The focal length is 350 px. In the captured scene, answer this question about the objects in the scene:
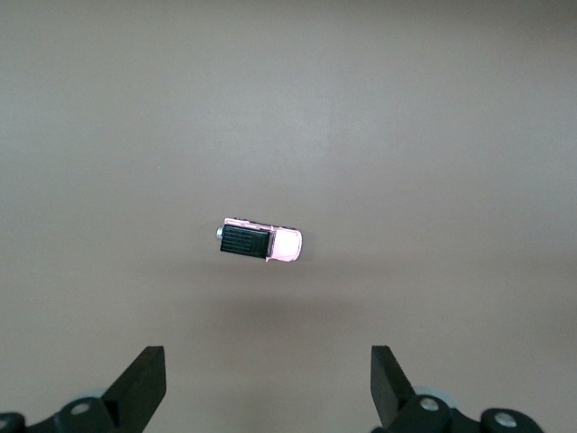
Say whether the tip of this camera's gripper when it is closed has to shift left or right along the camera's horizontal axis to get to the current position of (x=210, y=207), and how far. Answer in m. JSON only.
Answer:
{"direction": "left", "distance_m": 0.120}

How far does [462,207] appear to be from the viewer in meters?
0.564

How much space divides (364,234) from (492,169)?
0.230 m

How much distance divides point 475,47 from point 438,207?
0.252m

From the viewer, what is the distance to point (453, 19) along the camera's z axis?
1.742 ft

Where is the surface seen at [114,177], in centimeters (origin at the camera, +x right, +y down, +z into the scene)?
(-28.6, -7.0, 56.0)

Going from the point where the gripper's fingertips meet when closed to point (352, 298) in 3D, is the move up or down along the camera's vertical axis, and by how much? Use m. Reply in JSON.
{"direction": "down", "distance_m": 0.067}

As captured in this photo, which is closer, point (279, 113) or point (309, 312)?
point (279, 113)

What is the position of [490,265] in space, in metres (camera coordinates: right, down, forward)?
(0.331, 0.075, 0.575)

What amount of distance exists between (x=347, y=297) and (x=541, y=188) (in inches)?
14.16

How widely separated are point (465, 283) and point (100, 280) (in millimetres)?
609

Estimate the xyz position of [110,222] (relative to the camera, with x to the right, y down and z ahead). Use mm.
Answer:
(-296, 3, 568)

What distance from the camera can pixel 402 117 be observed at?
1.798 ft

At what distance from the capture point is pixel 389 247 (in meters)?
0.572

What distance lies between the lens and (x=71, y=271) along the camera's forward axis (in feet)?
1.893

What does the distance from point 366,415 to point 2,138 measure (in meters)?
0.757

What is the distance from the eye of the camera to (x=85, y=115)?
548 mm

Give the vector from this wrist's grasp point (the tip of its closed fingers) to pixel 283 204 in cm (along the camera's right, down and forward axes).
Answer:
(-0.2, -8.8, 40.1)

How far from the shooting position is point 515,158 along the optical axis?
555 millimetres

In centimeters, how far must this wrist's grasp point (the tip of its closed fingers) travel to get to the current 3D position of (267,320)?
43.7

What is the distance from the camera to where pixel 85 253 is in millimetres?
574

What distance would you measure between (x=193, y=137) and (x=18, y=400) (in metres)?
0.545

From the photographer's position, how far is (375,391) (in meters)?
0.143

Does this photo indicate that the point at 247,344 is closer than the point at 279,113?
No

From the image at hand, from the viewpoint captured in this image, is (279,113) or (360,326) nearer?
(279,113)
